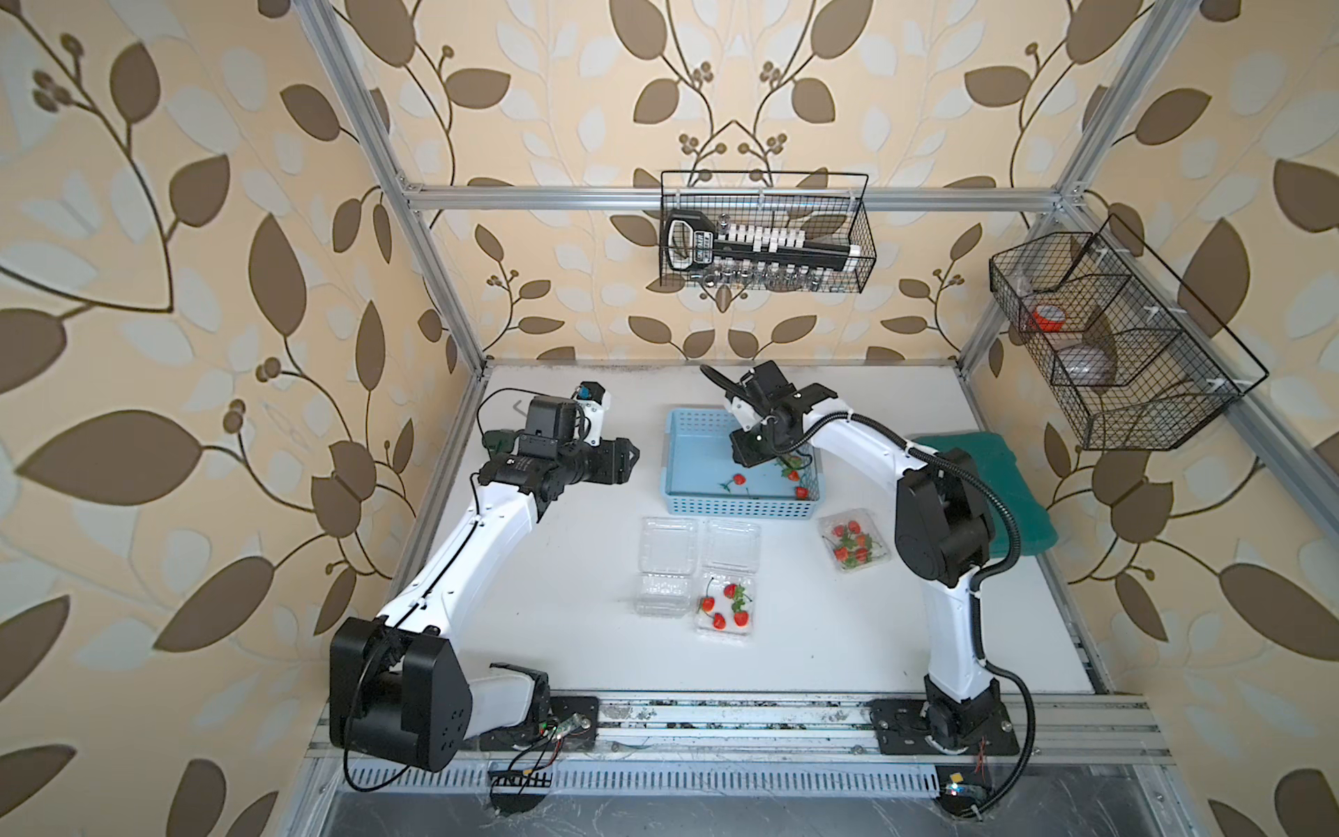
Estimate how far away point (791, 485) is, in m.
1.01
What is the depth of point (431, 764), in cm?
41.4
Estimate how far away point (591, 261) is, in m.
1.06
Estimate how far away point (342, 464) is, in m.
0.80
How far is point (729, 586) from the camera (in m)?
0.88
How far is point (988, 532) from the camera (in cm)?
57.1
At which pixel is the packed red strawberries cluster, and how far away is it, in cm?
(854, 549), 92.5 cm
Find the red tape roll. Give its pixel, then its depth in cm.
(1052, 326), 84.2 cm
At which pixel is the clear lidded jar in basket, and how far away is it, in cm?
(1071, 362), 73.5 cm
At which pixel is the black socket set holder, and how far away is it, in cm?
(739, 255), 86.7 cm
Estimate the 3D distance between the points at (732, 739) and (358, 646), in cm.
55.3
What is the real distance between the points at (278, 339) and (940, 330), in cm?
125.4
